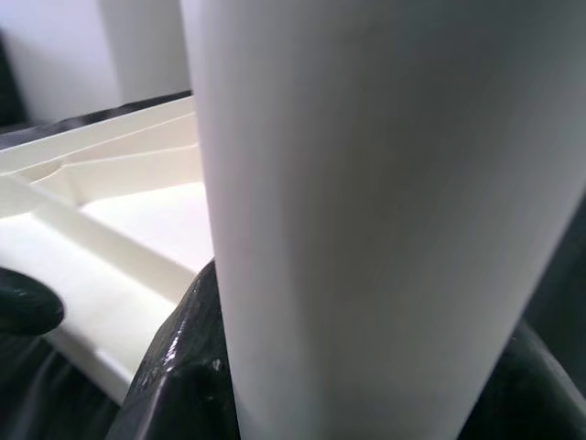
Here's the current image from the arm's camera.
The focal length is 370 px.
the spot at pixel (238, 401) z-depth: 6.1 cm.
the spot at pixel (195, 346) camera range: 5.8 cm.
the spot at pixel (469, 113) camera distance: 4.2 cm.
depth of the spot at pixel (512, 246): 5.0 cm.
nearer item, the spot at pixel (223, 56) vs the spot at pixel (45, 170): The spot at pixel (223, 56).
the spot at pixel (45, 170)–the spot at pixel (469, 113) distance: 28.5 cm.
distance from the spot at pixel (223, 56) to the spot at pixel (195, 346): 4.3 cm.
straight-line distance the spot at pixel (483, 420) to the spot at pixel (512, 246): 3.1 cm.
